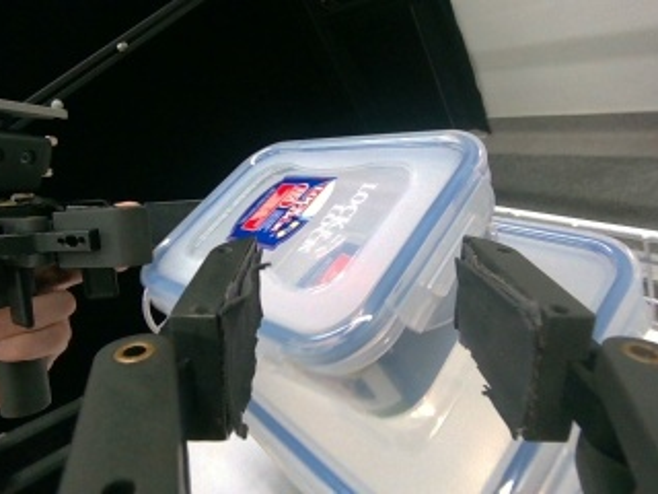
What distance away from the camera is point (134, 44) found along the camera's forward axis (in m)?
1.013

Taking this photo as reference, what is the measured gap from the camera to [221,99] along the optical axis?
1.168m

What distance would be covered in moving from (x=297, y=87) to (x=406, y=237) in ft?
4.053

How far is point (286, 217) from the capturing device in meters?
0.170

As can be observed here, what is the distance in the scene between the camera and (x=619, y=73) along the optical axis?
149.8 centimetres

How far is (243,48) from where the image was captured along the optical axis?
1156 millimetres

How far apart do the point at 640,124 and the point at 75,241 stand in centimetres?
187.5

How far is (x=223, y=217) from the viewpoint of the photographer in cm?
20.2

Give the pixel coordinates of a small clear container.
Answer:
(350, 217)

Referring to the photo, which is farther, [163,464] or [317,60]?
[317,60]

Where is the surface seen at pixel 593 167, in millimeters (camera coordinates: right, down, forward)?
(899, -269, 1525)

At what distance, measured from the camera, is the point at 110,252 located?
179 mm

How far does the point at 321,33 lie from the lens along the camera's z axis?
49.28 inches

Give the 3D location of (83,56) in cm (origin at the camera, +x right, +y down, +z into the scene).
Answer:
(-54.8, -42.5, 98.2)

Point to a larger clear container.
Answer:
(585, 268)

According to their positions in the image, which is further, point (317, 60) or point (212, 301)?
point (317, 60)

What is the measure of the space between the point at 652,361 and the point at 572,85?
6.118 ft

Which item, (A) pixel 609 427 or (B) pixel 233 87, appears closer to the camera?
(A) pixel 609 427

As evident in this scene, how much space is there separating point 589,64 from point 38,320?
5.906ft
